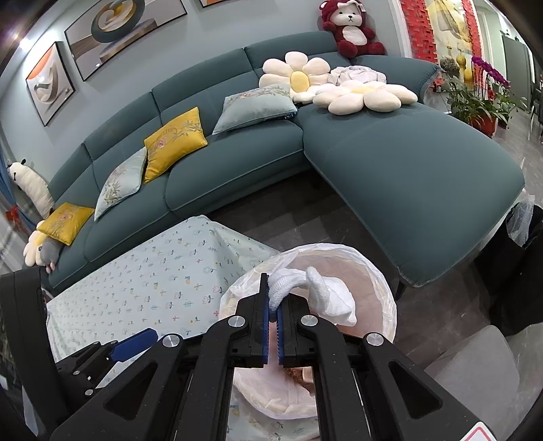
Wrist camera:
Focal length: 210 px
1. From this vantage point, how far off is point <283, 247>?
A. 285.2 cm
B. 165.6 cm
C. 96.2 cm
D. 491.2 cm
C
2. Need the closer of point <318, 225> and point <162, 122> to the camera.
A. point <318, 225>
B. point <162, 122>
A
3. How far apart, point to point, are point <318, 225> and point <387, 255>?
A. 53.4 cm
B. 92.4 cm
A
